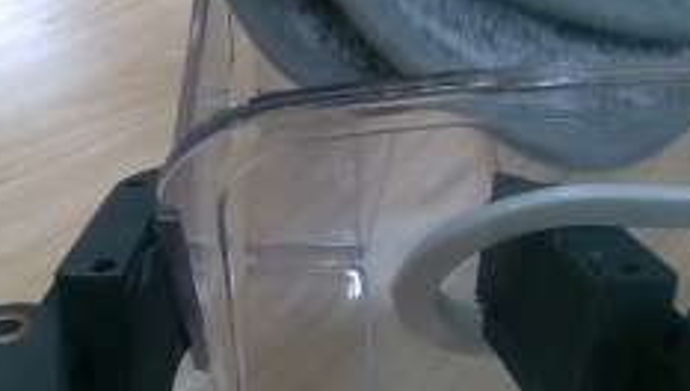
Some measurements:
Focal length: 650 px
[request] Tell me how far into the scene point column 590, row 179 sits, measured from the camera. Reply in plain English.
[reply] Point column 590, row 179 has a depth from the camera of 9 cm.
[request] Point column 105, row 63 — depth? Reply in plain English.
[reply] Relative to the camera, point column 105, row 63 sits at a depth of 28 cm.
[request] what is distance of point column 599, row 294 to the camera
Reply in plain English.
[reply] Point column 599, row 294 sits 8 cm from the camera.
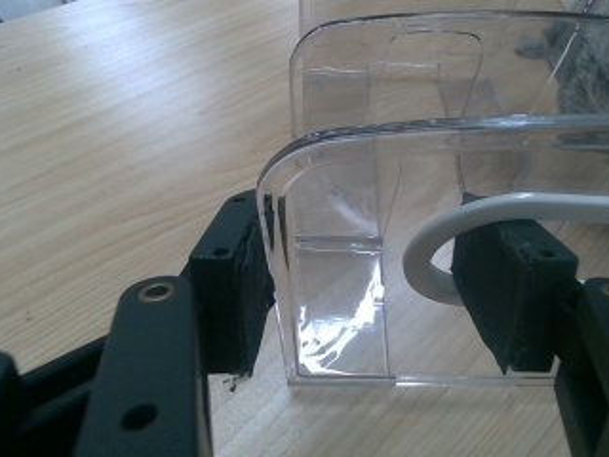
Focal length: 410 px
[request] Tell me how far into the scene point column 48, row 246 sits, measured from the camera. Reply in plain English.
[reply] Point column 48, row 246 has a depth from the camera of 23 cm.
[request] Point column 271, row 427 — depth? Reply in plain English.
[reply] Relative to the camera, point column 271, row 427 sits at a depth of 18 cm.
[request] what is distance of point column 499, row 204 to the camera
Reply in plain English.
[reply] Point column 499, row 204 sits 9 cm from the camera.
